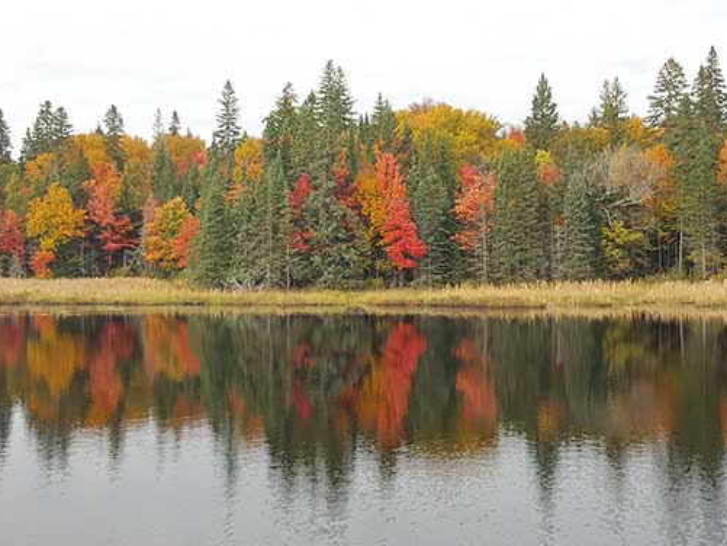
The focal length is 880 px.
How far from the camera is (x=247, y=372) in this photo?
120 ft

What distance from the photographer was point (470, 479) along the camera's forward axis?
19579mm

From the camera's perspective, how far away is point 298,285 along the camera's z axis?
7382cm

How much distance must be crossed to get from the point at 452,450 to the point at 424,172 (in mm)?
57947

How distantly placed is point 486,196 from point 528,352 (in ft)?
114

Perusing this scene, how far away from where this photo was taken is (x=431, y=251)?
239 feet

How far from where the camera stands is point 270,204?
235 ft

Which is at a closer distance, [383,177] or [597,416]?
[597,416]

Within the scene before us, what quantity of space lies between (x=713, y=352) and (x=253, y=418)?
76.1 ft

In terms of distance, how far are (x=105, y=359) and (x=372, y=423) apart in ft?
61.3

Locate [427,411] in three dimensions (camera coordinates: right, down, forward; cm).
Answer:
(201, 436, 2763)

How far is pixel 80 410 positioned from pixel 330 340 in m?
19.6

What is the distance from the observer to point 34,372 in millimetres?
37268

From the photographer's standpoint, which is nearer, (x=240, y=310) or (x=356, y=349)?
(x=356, y=349)

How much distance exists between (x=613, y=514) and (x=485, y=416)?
993 cm

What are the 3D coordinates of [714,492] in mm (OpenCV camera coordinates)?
(7321, 4585, 18078)

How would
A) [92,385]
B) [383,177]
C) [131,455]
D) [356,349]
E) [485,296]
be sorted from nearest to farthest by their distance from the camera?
[131,455]
[92,385]
[356,349]
[485,296]
[383,177]

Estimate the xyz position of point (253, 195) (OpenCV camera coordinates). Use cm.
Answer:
(-938, -662, 7535)

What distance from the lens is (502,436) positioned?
24.0 meters

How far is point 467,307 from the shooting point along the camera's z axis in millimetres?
64504

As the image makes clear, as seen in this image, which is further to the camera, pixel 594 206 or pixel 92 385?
pixel 594 206

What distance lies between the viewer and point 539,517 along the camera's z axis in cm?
1685

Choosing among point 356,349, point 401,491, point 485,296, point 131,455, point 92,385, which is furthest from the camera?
point 485,296
